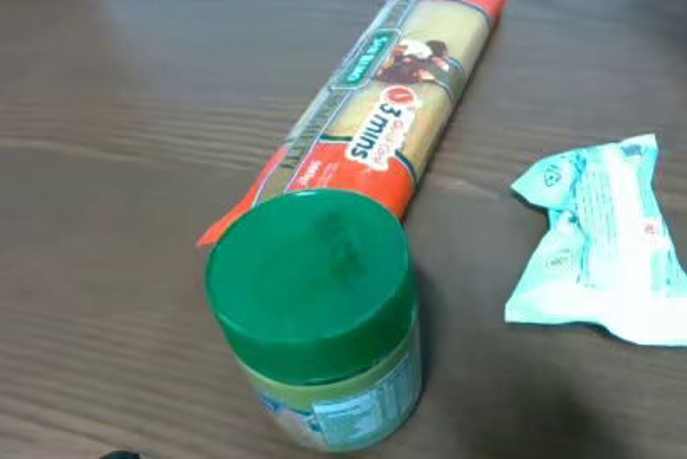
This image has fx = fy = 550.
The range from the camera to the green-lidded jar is 171 millimetres.
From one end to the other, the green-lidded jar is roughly 95 millimetres.
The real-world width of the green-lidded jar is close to 59 millimetres.
